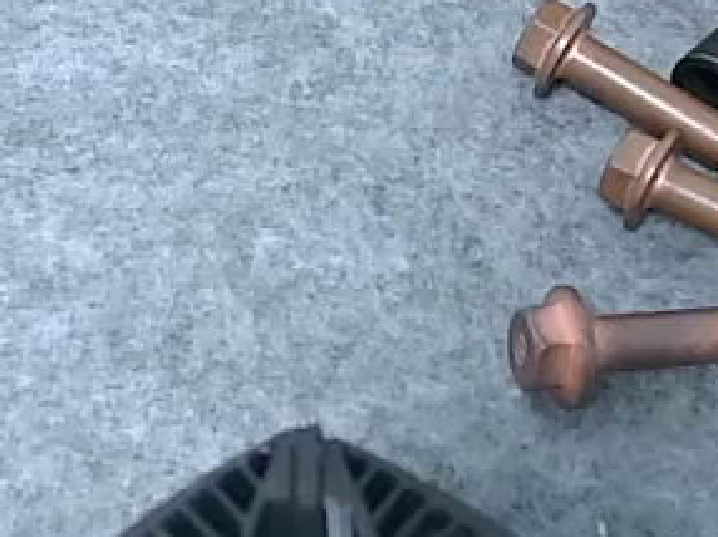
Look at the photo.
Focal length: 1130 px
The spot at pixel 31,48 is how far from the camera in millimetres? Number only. 226
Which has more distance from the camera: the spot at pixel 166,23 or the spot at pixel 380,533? spot at pixel 166,23
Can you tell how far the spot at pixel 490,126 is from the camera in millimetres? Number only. 223
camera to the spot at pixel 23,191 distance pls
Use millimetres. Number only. 210
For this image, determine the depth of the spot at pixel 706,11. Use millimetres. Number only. 242
